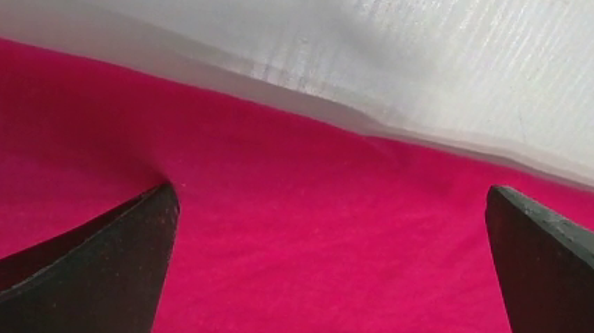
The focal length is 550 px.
[INFO] pink cloth in view: Yes
